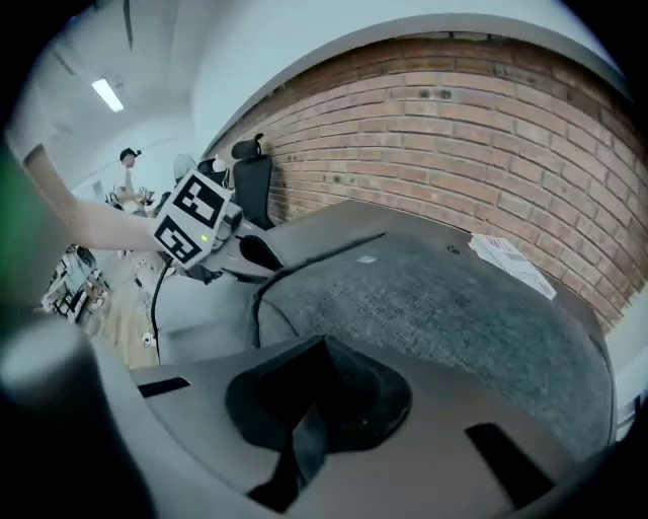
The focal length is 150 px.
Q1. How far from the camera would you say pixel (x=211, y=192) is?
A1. Around 15 cm

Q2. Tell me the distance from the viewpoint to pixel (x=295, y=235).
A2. Around 45 cm

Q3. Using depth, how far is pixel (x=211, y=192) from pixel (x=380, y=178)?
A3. Around 62 cm

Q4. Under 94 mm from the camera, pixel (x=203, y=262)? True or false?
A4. False

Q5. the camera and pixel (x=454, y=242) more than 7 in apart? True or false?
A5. True

